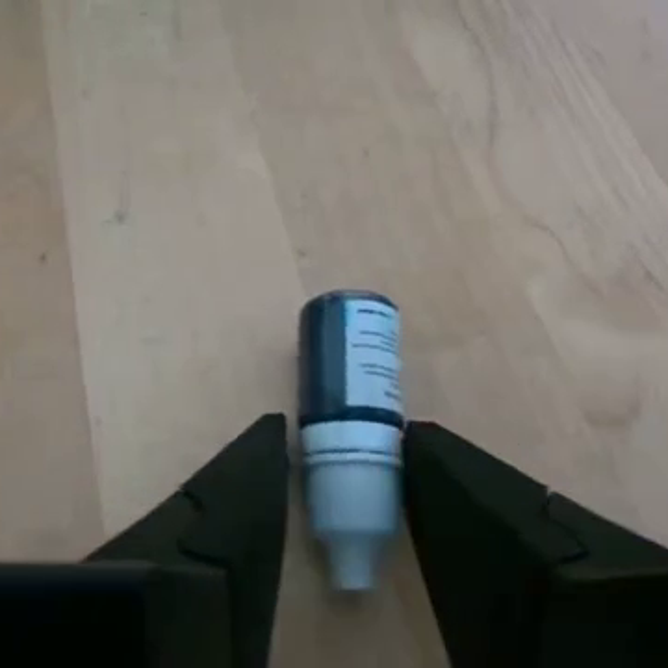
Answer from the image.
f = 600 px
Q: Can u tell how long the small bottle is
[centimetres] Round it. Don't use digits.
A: Five centimetres
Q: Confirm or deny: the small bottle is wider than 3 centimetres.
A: No
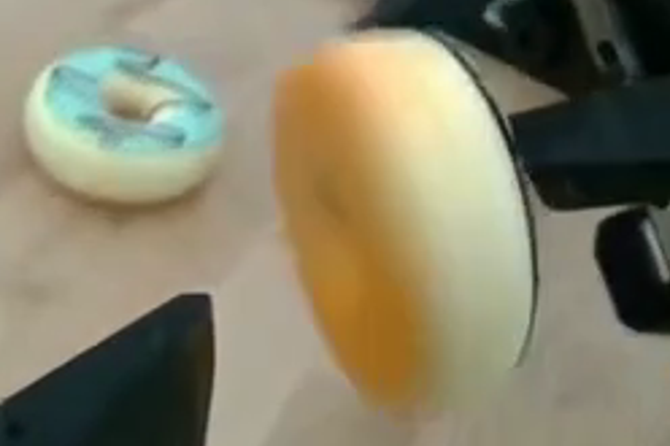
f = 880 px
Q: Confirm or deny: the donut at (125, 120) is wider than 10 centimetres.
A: No
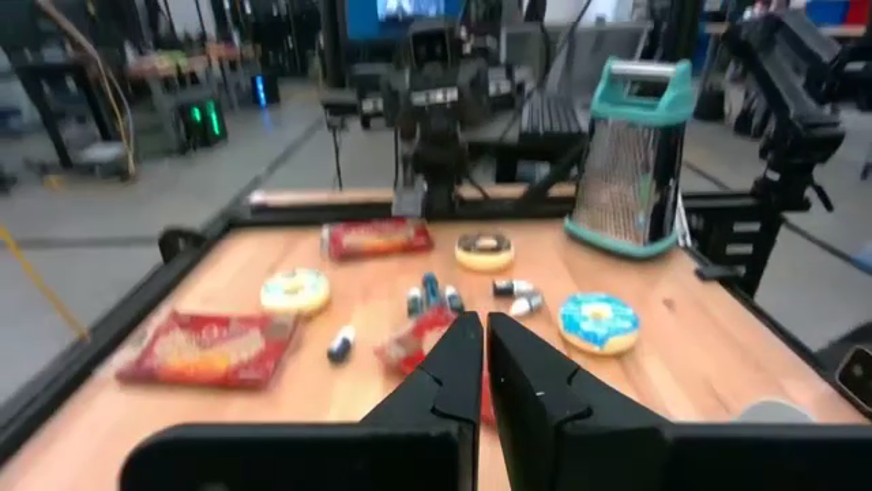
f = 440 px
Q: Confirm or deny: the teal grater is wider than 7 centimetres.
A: Yes
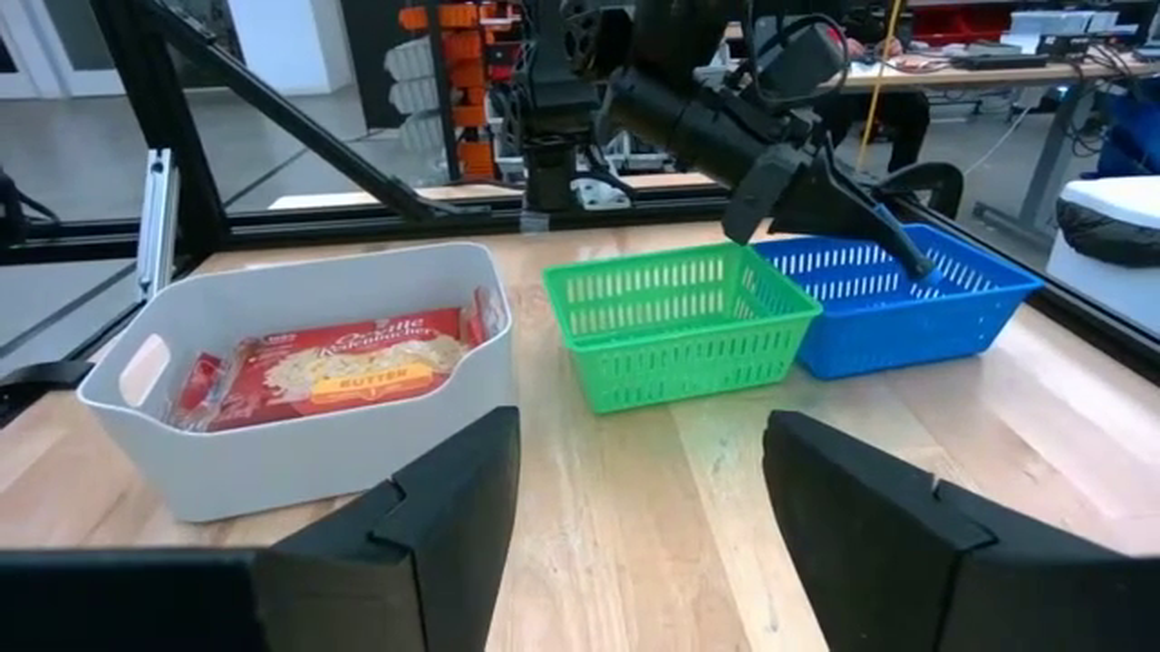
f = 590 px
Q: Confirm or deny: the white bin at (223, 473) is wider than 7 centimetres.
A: Yes
